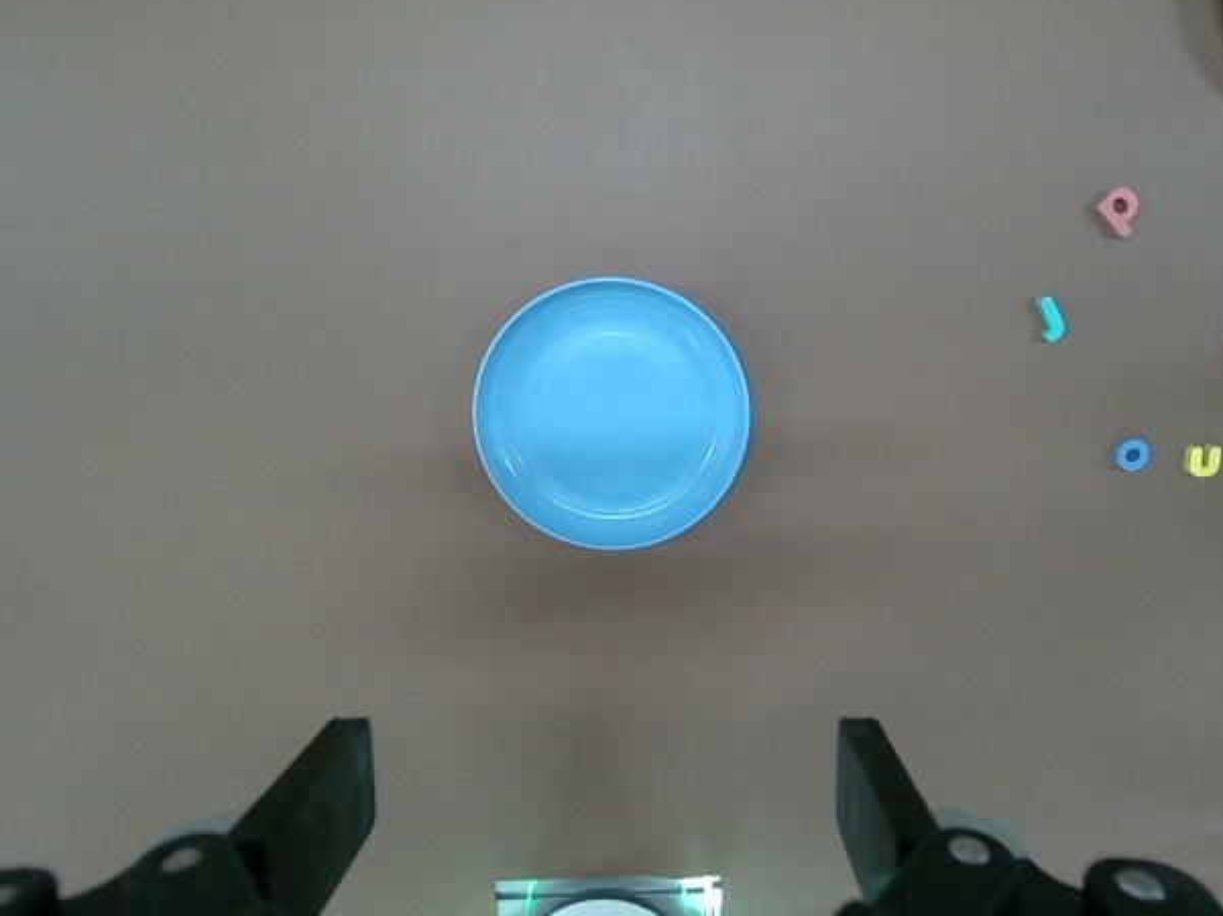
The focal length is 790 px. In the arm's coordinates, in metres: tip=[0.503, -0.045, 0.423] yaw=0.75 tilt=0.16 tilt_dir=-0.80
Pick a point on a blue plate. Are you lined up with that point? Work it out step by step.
Blue plate: pixel (613, 402)
Going straight down, the gripper lands at: (640, 379)
Offset right in the image ≈ -0.020 m
Offset up in the image ≈ -0.016 m
Image right, in the arm's axes = (cos(yaw), sin(yaw)) = (cos(0.75), sin(0.75)) = (0.732, 0.682)
Image up, in the arm's axes = (-sin(yaw), cos(yaw)) = (-0.682, 0.732)
Move = offset right × image right + offset up × image up = -0.020 × (0.732, 0.682) + (-0.016) × (-0.682, 0.732) = (-0.004, -0.025) m
Goal = tip + move = (0.503, -0.045) + (-0.004, -0.025) = (0.499, -0.070) m
Distance to move = √((-0.004)² + (-0.025)²) = 0.025 m
Lined up (within 0.02 m)? 0.025 ≥ 0.02, so no
